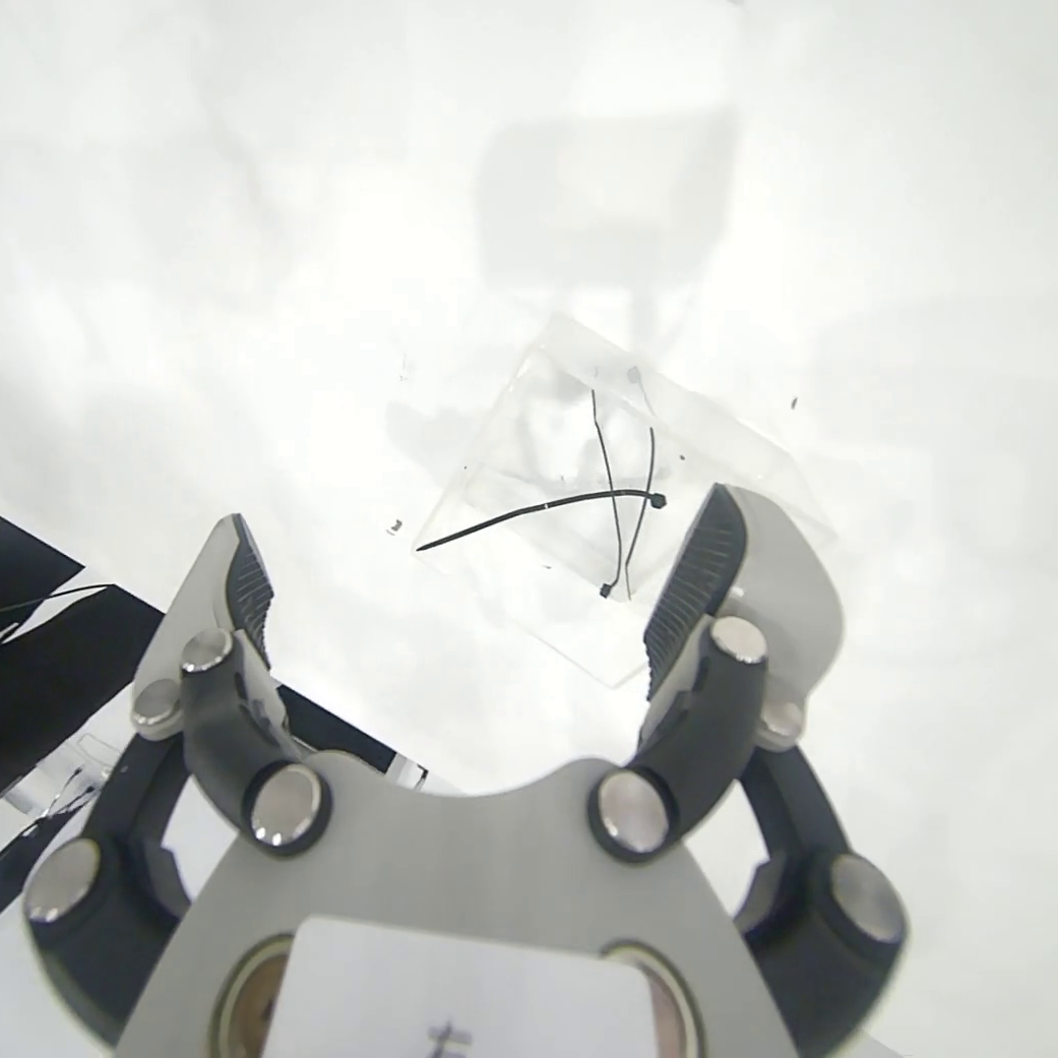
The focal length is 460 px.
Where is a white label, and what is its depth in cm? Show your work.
Location: (364, 989)
Edges: (282, 987), (647, 987)
Span in pixels = 647 - 282 = 365 px
Real span ~ 3.6 cm
Depth = focal length * real span / span in pixels = 460 * 3.6 / 365 = 4.5 cm
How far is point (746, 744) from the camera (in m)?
0.066
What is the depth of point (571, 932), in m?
0.049
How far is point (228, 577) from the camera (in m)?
0.099
